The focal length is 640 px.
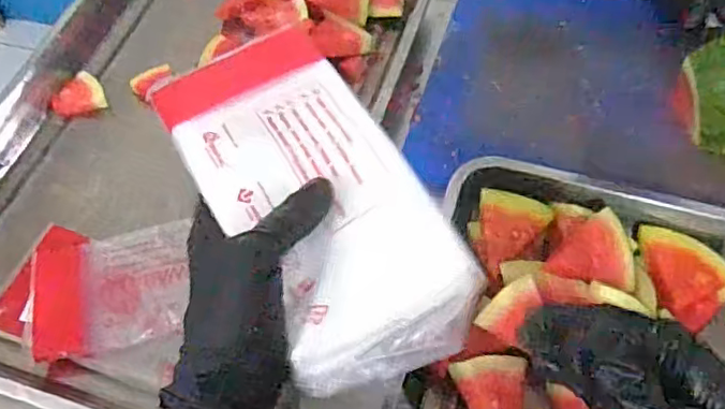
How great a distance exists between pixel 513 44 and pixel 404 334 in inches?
18.48

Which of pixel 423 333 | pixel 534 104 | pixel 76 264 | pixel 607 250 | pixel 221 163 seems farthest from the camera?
pixel 534 104

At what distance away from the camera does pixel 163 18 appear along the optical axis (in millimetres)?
776

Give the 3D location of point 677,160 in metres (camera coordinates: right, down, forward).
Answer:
(0.305, -0.043, 0.624)

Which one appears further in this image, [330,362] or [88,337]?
[88,337]

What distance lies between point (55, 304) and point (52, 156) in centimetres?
18.2

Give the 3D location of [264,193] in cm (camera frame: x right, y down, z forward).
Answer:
(-5.3, -0.6, 34.4)

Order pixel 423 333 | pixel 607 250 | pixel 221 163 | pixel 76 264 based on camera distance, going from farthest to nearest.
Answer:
pixel 76 264
pixel 607 250
pixel 221 163
pixel 423 333

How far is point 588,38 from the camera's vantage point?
2.250ft

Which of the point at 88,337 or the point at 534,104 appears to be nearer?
the point at 88,337

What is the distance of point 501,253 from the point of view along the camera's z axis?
55.5 centimetres

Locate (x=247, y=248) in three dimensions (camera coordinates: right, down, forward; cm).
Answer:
(-5.9, 2.3, 32.5)

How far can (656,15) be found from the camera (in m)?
0.67

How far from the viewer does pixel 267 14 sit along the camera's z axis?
29.69 inches

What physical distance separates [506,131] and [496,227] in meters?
0.13

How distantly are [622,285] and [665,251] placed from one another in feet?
0.20

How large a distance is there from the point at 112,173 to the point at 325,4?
29.9cm

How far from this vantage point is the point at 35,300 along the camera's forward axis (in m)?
0.57

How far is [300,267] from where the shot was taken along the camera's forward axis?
1.093ft

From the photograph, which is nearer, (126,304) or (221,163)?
(221,163)

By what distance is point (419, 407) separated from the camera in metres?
0.52

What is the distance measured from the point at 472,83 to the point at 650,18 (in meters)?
0.20

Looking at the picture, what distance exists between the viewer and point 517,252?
0.56 meters
